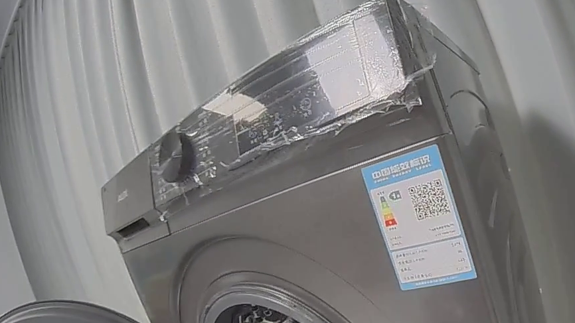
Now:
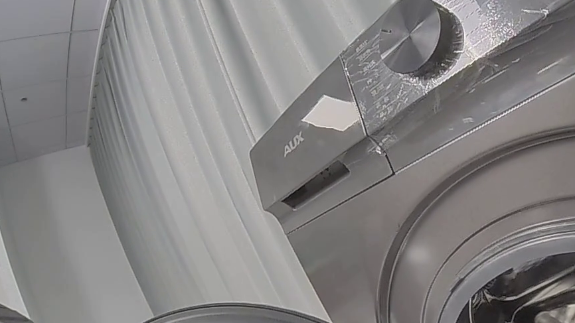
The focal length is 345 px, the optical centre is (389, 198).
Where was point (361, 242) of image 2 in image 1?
[159, 271]
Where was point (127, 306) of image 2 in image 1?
[7, 281]
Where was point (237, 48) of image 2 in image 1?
[134, 56]
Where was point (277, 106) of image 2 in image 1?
[159, 119]
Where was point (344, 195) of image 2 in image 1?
[149, 239]
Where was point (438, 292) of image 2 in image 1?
[201, 313]
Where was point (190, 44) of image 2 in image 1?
[96, 39]
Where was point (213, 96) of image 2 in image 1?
[108, 94]
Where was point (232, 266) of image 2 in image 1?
[108, 257]
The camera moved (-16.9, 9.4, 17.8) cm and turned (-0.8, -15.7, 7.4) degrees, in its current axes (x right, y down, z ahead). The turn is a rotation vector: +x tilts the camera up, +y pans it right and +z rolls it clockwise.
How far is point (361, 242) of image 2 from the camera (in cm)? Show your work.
In image 1: (159, 271)
Lens distortion: too large to triangulate
Depth ~ 36.5 cm
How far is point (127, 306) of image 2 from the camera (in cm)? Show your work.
In image 1: (7, 281)
Lens distortion: too large to triangulate
Depth ~ 298.6 cm
